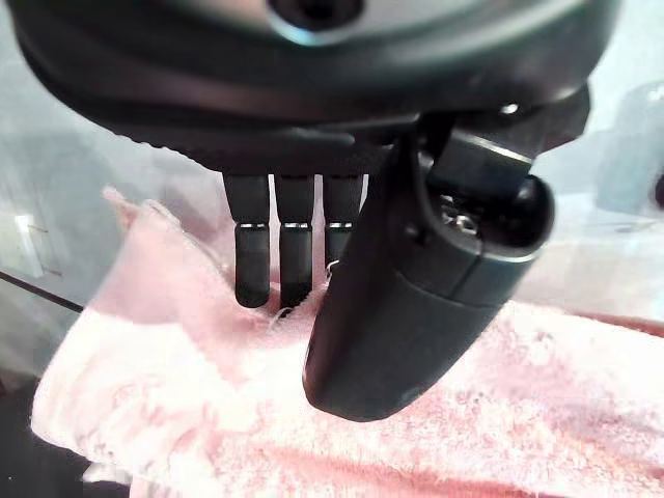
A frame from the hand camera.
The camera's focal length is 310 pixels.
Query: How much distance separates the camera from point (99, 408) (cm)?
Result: Around 15.7 cm.
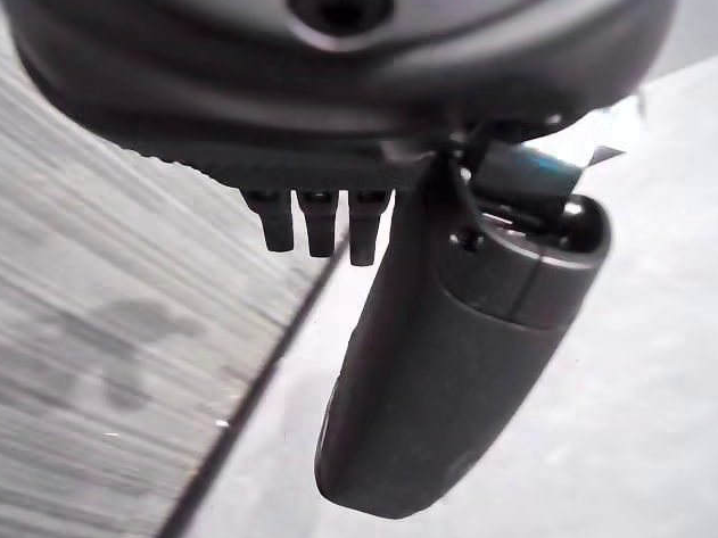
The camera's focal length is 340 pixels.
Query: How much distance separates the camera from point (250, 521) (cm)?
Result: Around 48.5 cm.
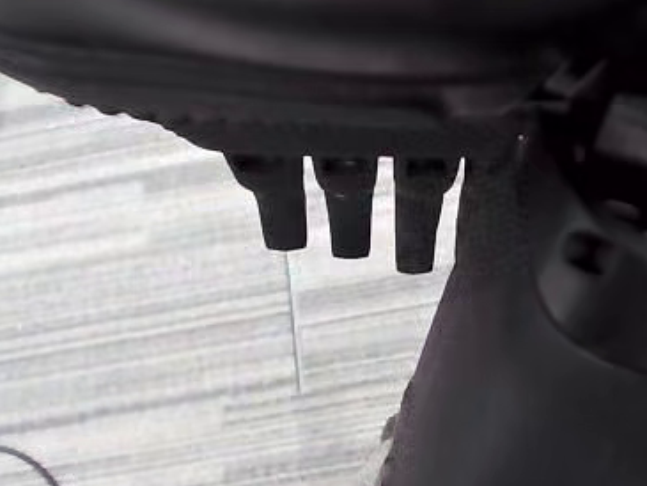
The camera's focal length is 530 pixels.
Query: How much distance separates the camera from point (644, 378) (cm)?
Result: Around 5.4 cm.
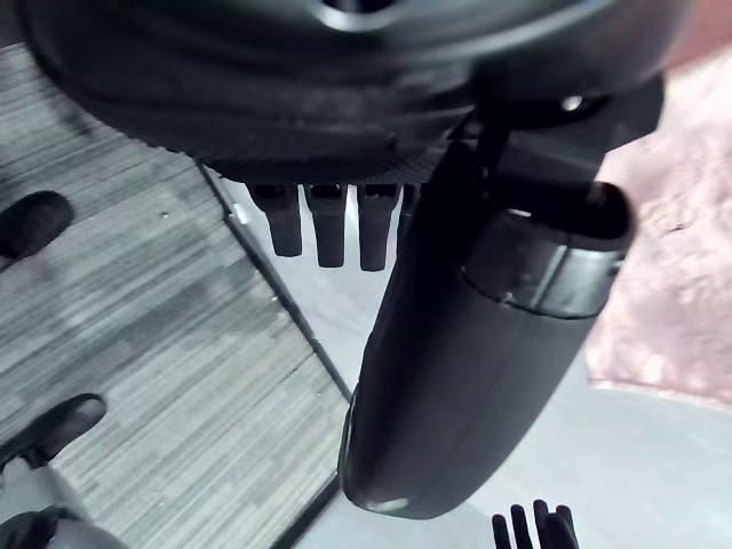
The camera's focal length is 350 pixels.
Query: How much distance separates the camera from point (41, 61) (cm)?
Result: Around 4.5 cm.
